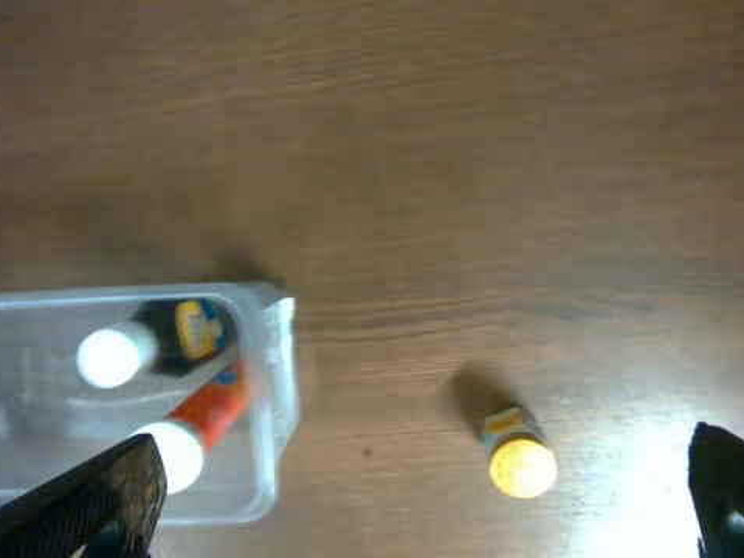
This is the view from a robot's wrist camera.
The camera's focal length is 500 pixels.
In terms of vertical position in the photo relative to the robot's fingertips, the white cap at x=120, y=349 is further up.
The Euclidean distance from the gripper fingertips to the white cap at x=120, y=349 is 20.9cm.
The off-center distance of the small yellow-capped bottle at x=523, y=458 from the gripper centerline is 7.1cm to the right.
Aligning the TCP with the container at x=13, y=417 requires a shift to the left.
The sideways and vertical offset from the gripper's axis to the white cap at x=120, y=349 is 14.3cm to the left and 6.4cm down.
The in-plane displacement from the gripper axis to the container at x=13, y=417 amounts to 30.4cm to the left and 18.5cm down.
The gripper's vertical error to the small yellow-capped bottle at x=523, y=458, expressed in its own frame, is 15.8cm down.
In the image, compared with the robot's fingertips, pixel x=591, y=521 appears lower.
